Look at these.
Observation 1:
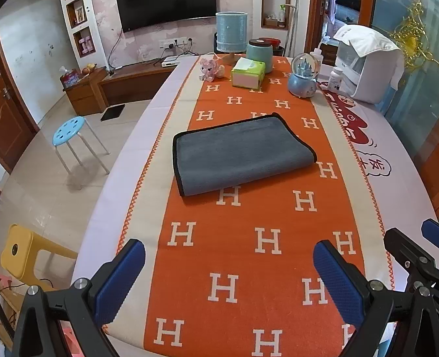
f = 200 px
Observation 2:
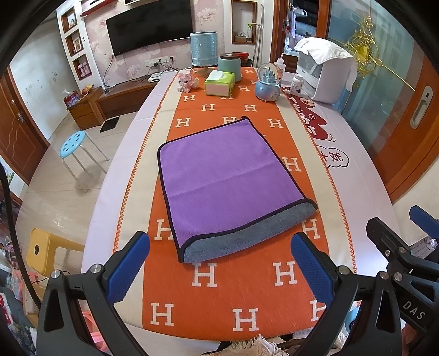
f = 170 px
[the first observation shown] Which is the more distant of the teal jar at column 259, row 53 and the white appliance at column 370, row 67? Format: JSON {"estimate": "teal jar"}
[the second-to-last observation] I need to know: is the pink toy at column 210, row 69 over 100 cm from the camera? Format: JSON {"estimate": false}
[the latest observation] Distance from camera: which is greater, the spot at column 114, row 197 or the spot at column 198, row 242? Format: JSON {"estimate": "spot at column 114, row 197"}
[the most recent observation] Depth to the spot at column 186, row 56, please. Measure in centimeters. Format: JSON {"estimate_cm": 166}
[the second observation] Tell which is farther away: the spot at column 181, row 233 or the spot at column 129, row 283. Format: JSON {"estimate": "spot at column 181, row 233"}
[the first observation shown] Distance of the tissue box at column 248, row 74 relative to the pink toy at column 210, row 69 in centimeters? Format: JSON {"estimate_cm": 15}
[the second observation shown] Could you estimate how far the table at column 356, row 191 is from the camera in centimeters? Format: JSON {"estimate_cm": 35}
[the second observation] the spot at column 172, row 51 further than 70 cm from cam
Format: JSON {"estimate": true}
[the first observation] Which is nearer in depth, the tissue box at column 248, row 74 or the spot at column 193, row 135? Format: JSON {"estimate": "spot at column 193, row 135"}
